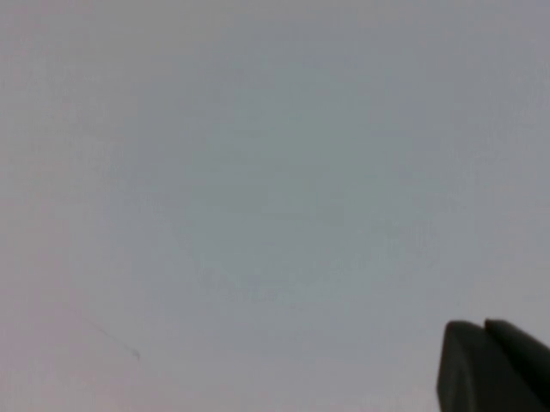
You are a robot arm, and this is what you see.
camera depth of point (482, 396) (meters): 0.083
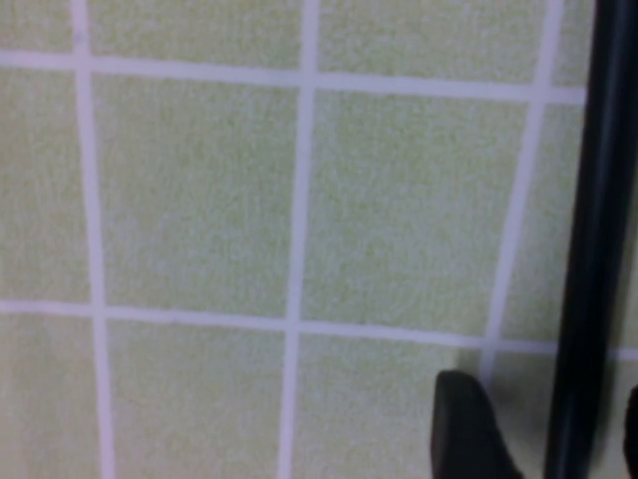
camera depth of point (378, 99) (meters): 0.104
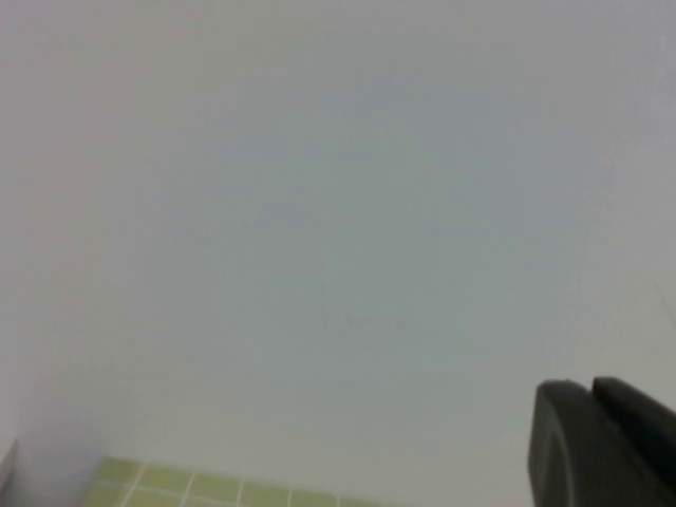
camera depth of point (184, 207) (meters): 0.513
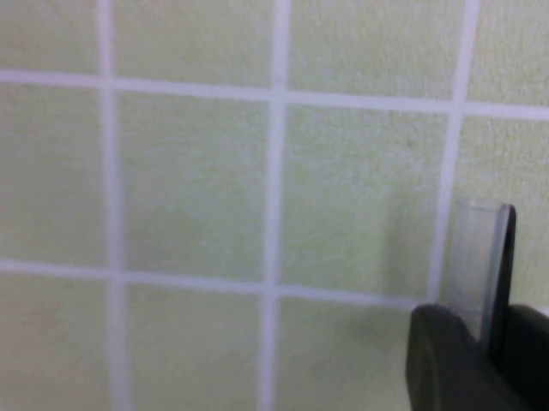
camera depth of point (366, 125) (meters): 0.128
